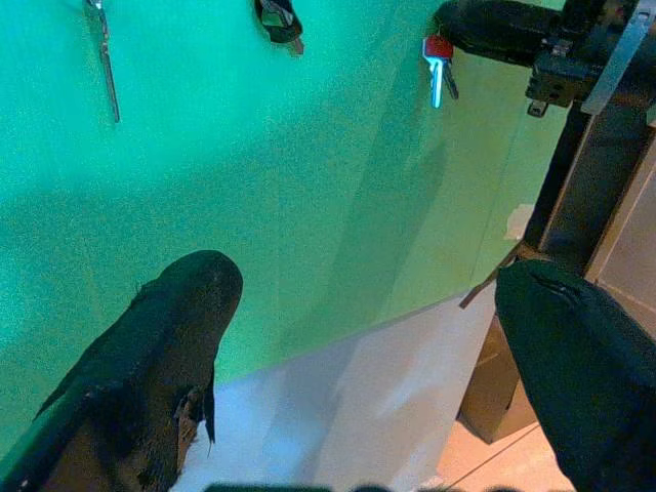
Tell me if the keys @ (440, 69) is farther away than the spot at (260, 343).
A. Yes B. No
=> B
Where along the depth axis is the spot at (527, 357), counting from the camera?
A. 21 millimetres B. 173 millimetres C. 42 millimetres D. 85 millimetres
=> D
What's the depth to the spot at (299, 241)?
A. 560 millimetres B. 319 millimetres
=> B
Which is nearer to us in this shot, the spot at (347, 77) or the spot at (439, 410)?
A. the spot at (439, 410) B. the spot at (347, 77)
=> B
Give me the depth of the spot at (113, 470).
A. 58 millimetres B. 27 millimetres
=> A
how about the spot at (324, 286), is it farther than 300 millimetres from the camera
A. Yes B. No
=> A
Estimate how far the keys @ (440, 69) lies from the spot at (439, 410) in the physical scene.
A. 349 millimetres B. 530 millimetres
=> B
